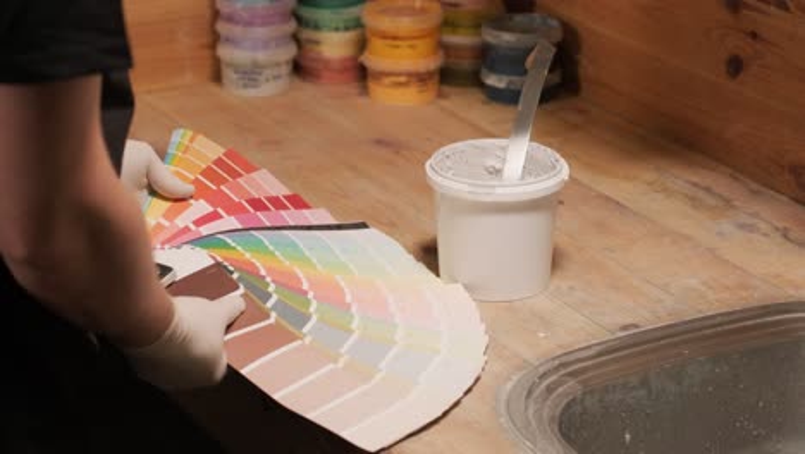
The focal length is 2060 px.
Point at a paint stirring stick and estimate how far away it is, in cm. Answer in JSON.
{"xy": [528, 114], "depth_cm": 195.8}
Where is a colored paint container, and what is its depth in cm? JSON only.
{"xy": [403, 79], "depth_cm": 242.8}
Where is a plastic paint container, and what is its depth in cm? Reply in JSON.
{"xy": [494, 219], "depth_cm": 190.6}
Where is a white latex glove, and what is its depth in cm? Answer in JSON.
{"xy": [190, 344], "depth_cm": 173.3}
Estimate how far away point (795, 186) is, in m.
2.150
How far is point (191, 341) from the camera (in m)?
1.734
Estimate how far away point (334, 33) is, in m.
2.494
